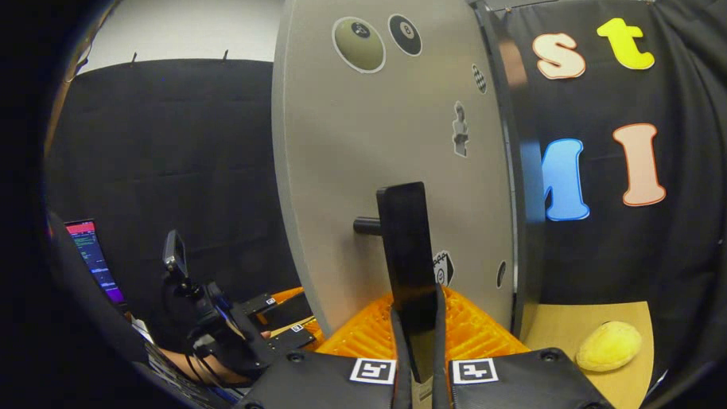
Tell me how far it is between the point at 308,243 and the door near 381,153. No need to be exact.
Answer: Around 7 cm
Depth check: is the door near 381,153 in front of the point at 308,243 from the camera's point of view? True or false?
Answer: False
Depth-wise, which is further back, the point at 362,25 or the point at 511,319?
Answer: The point at 511,319
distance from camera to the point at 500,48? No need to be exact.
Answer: Around 32 cm
